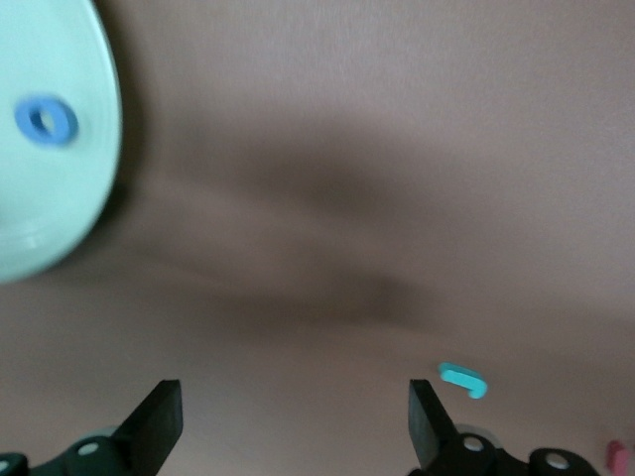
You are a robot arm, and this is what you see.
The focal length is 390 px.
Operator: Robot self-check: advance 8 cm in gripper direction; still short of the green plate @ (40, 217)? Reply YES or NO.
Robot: NO
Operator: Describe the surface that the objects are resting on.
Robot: The objects are on a plain, smooth, brownish-grey surface with soft shadows across it.
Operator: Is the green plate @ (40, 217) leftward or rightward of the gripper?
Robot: left
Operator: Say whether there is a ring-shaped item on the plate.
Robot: Yes, there is
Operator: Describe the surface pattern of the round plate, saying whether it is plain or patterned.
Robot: Plain, with no pattern
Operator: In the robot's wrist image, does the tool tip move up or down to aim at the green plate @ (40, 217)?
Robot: up
